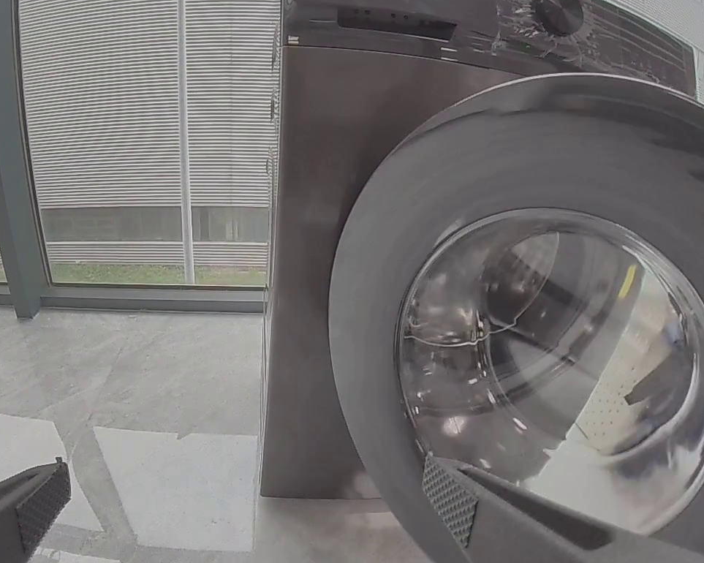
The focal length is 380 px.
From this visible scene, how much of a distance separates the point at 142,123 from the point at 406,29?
918 millimetres

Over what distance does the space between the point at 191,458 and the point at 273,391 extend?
1.111 feet

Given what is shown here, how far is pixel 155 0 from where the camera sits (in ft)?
2.631

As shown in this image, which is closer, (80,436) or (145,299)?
(80,436)

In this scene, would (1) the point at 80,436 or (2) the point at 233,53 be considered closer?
(1) the point at 80,436

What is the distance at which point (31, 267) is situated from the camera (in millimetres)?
942

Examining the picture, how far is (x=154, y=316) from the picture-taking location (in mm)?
1110

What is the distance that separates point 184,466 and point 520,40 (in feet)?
2.802

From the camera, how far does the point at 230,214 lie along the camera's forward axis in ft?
3.721

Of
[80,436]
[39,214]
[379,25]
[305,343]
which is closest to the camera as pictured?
[379,25]

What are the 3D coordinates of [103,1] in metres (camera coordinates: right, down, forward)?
(-0.641, -0.808, 0.756)

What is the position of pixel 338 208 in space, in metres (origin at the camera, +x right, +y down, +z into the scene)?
(-0.014, -0.078, 0.412)

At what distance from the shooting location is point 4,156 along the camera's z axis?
0.755m

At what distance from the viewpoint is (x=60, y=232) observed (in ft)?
3.299

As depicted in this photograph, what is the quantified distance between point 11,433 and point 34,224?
72.0cm

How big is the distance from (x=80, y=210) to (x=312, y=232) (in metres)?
1.014

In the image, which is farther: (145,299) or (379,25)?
(145,299)

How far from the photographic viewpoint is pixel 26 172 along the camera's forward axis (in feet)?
2.848

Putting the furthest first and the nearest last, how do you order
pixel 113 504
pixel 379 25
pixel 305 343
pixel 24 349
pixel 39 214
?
pixel 39 214
pixel 24 349
pixel 113 504
pixel 305 343
pixel 379 25

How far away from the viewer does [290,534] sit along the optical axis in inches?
23.24

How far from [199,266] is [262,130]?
0.488 meters

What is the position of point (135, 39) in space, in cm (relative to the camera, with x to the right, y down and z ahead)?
(-56.5, -69.6, 83.4)

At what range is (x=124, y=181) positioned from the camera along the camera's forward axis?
3.284 ft
